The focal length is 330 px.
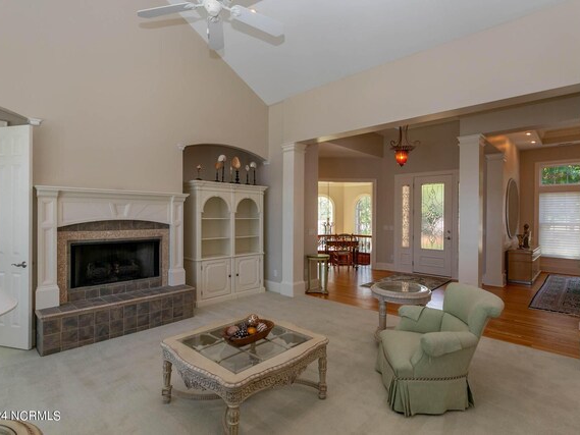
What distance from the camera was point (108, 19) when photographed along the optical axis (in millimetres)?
4268

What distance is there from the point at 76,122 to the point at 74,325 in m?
2.36

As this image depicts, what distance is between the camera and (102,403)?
258 cm

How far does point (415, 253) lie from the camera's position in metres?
8.17

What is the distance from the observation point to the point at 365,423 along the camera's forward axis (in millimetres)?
2321

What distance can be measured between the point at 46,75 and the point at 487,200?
7.61 metres

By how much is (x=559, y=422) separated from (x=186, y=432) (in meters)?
2.62

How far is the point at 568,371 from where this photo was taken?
3046mm

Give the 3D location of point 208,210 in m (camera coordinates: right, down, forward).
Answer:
(-1.47, -0.13, 6.02)

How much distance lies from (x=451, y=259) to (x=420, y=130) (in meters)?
3.20

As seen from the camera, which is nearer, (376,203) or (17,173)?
(17,173)

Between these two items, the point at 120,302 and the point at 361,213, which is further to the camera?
the point at 361,213

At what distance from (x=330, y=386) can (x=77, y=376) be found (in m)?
2.26

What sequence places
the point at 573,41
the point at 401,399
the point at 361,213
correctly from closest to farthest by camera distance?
the point at 401,399 < the point at 573,41 < the point at 361,213

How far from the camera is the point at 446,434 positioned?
7.21 ft

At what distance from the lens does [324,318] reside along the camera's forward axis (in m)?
4.63

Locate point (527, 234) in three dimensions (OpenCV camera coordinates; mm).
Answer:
(5383, 392, 7397)

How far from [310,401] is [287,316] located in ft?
6.99

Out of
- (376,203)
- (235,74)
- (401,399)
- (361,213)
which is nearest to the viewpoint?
(401,399)

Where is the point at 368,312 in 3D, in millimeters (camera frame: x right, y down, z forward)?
(1173, 1412, 4914)

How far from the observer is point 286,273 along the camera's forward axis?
5955 millimetres

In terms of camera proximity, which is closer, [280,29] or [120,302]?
[280,29]

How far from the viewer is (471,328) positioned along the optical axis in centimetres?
247
